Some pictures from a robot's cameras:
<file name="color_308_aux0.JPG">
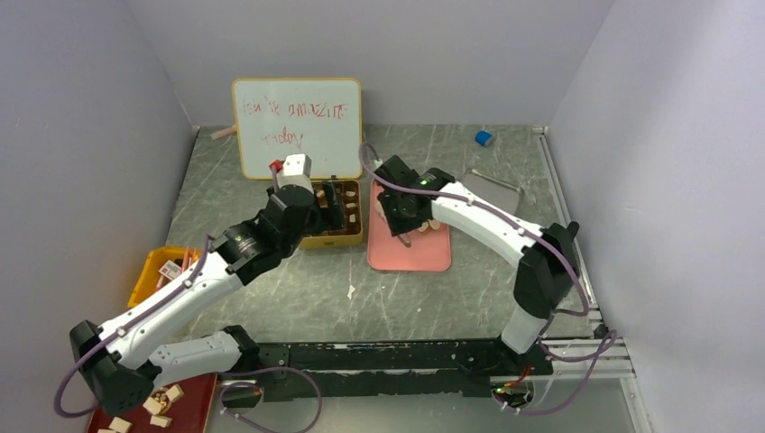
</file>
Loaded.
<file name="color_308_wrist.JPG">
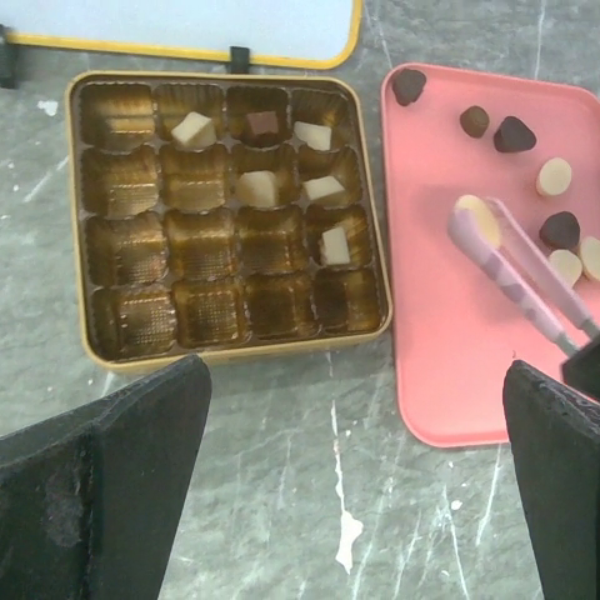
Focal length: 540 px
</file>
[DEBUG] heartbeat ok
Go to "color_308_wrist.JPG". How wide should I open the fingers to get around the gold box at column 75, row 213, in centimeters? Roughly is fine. Approximately 18 cm.
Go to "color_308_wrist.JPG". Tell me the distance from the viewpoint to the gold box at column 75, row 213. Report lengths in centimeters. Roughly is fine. Around 30 cm.
